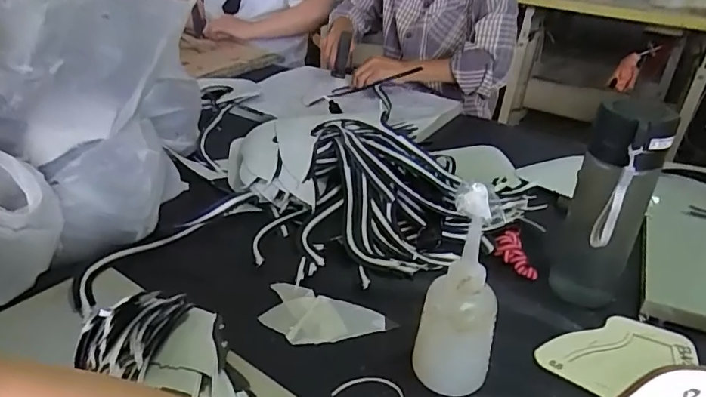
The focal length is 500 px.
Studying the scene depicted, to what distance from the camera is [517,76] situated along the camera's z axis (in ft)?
8.252

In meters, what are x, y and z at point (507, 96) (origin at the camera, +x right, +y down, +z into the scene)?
(0.789, -0.523, 2.545)

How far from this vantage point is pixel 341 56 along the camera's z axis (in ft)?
3.497

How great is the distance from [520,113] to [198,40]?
5.948 feet

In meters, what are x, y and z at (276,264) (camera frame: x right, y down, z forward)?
(-0.088, 0.076, 0.572)

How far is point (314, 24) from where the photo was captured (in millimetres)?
1345

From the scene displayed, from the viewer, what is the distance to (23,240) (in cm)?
45.7

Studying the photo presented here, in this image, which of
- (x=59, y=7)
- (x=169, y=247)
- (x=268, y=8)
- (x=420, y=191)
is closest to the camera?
(x=59, y=7)

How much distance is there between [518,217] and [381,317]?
0.265 m

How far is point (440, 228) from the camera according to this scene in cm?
63.2

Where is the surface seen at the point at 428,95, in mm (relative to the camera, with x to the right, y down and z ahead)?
(157, -213, 1029)

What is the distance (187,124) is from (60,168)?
0.877 feet

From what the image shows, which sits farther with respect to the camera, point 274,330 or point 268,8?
point 268,8

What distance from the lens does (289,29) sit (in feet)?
4.676

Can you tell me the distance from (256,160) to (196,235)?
17.1 cm

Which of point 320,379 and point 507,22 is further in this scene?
point 507,22

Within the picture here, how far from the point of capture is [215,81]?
1054 mm

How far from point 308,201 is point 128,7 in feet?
1.014

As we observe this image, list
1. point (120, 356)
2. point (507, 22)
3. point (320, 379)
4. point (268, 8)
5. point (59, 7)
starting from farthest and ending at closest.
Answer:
point (268, 8)
point (507, 22)
point (59, 7)
point (320, 379)
point (120, 356)

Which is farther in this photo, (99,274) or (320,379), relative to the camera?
(99,274)

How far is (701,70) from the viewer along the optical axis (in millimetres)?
2091

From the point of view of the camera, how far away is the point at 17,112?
46.6 centimetres

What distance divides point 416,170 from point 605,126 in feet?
0.892
